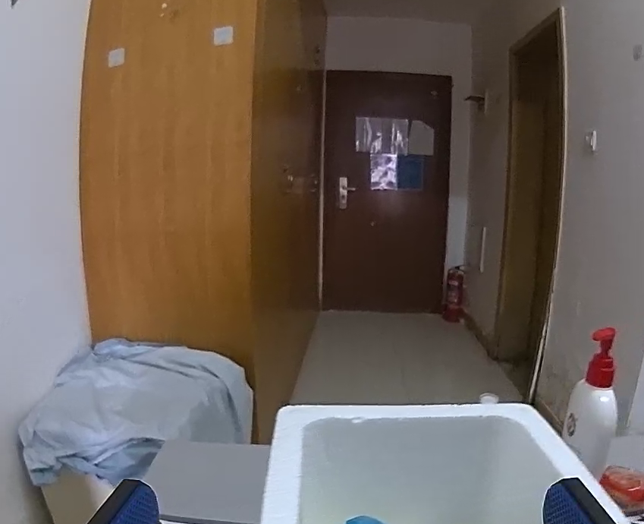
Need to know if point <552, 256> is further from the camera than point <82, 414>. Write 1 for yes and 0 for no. 1
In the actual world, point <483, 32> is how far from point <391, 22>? 0.81 m
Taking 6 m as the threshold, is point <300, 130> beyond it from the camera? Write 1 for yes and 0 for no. 0
